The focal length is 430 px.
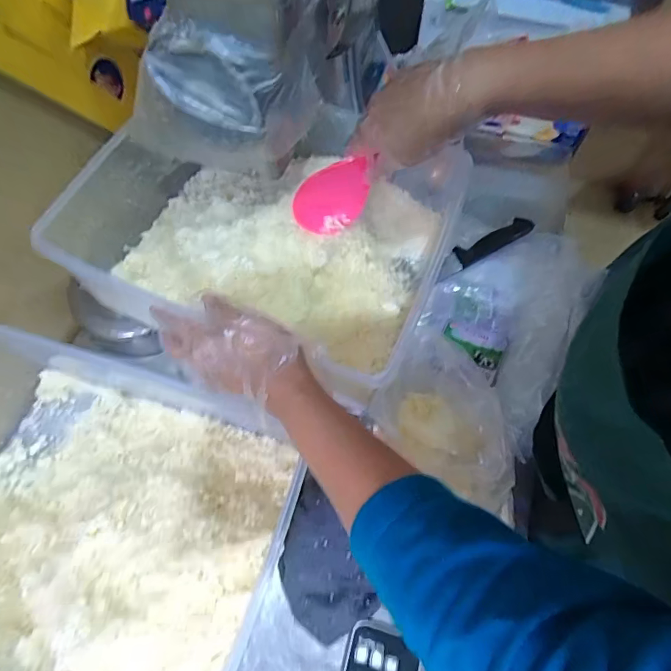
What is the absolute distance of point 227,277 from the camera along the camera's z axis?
43.0 centimetres

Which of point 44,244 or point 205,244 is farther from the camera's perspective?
point 205,244

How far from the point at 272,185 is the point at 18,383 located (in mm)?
371

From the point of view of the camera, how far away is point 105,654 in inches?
13.34

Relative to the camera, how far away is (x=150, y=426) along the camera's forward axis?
492mm

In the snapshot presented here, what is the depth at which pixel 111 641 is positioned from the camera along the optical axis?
1.125ft

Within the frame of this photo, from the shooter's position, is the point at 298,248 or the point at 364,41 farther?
the point at 364,41

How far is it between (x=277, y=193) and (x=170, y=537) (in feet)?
1.173

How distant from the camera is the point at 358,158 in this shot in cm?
41.2

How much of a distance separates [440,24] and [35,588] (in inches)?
31.37

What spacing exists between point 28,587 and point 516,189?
796mm

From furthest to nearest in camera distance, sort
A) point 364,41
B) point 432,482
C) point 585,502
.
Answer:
point 364,41, point 585,502, point 432,482

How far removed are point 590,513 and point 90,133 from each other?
62.4cm

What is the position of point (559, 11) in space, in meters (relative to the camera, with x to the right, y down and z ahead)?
(0.308, -0.445, 0.598)

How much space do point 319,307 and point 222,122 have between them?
194mm

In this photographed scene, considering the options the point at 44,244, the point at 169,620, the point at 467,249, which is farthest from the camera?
the point at 467,249

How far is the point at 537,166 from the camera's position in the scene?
743 millimetres

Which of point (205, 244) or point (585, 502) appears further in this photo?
point (205, 244)

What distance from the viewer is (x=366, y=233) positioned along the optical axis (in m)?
0.518

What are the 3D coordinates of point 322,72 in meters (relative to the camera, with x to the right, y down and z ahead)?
(-0.014, -0.298, 0.493)

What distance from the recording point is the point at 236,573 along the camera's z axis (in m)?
0.378

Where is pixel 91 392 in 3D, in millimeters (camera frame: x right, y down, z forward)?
(-295, 69, 525)

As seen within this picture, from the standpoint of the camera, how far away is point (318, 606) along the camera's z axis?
424 millimetres
